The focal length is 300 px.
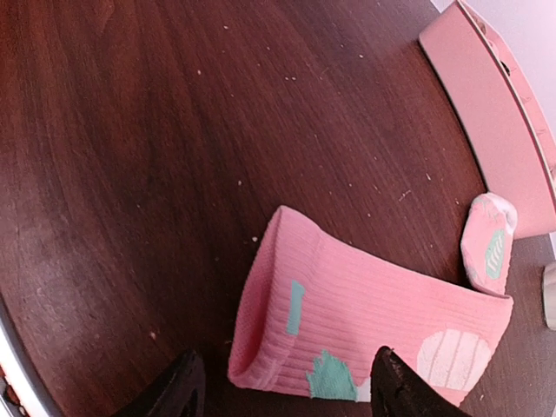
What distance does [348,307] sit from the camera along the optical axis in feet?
0.487

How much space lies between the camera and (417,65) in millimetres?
290

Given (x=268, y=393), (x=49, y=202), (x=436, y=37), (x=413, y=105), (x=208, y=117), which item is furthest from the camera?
(x=436, y=37)

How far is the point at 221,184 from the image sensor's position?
0.141 m

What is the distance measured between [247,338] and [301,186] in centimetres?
8.7

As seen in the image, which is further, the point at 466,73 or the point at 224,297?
the point at 466,73

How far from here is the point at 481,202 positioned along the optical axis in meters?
0.238

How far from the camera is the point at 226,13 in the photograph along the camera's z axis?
0.175 metres

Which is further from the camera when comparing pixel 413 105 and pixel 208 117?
pixel 413 105

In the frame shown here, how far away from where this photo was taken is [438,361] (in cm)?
15.7

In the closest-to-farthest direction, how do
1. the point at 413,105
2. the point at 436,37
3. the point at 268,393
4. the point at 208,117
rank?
the point at 268,393
the point at 208,117
the point at 413,105
the point at 436,37

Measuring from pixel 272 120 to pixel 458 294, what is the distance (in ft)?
0.538

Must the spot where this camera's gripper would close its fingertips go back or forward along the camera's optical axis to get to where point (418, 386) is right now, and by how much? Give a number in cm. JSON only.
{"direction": "back", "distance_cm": 2.9}

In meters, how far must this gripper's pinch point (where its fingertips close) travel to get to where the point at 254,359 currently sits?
0.017

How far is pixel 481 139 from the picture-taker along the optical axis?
0.276 m

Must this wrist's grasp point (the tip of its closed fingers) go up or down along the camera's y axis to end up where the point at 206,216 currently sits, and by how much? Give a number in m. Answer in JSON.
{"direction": "up", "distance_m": 0.050}

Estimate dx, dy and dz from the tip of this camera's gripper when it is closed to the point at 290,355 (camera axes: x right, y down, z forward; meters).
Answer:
(0.002, 0.013, 0.031)

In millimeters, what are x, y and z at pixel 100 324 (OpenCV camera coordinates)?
(-74, 48, 98)

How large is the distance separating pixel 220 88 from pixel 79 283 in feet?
0.406

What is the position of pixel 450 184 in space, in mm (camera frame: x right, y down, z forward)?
(157, -21, 245)

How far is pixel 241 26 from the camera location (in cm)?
17.8

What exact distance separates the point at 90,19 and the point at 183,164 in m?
0.116

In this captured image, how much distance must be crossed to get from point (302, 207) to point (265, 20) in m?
0.145

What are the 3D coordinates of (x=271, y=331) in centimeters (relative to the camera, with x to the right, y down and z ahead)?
(-0.4, 4.9, 10.8)

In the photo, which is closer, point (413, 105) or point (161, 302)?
point (161, 302)

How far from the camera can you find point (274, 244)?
128 millimetres

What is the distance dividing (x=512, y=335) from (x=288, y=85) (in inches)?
14.42
